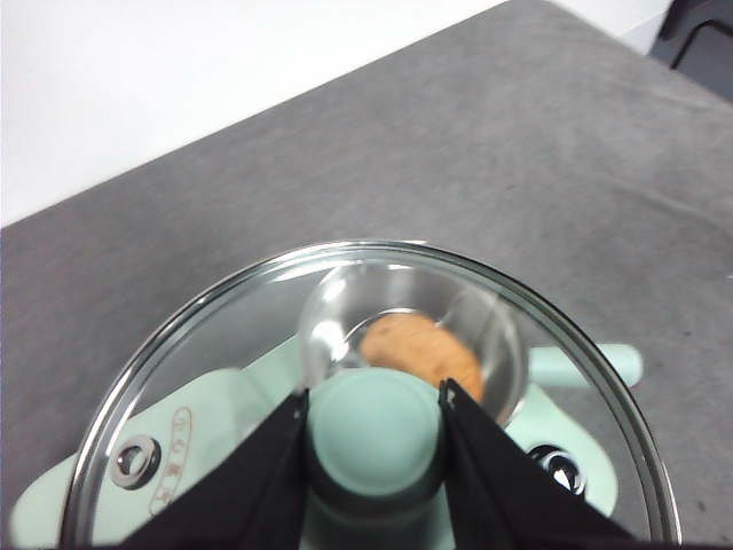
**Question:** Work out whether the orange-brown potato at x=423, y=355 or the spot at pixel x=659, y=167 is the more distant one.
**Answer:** The spot at pixel x=659, y=167

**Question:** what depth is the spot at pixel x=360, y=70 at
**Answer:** ~73.3 centimetres

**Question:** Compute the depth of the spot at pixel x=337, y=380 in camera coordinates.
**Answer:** ~11.2 centimetres

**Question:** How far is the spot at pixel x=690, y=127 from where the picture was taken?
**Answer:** ~70.4 centimetres

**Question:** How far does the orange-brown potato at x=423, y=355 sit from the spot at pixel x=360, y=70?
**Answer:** ~64.2 centimetres

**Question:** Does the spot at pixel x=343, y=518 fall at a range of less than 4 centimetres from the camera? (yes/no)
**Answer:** No

